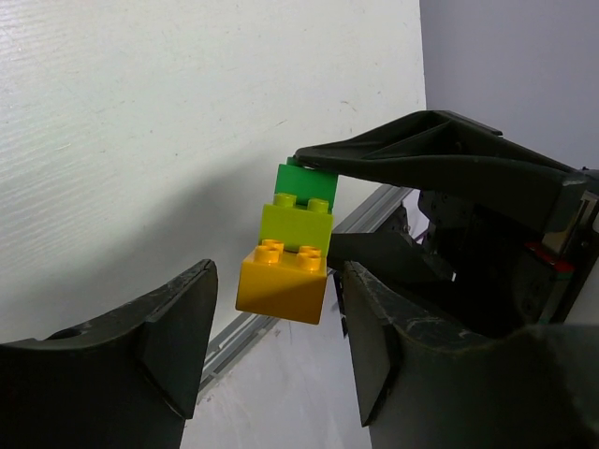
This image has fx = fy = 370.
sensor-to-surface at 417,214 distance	66 centimeters
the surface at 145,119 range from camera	27 centimeters
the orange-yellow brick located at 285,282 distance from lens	13 centimeters
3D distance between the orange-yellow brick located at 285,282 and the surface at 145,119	20 centimeters
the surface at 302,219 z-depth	16 centimeters
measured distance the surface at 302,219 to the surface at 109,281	18 centimeters
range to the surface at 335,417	56 centimeters
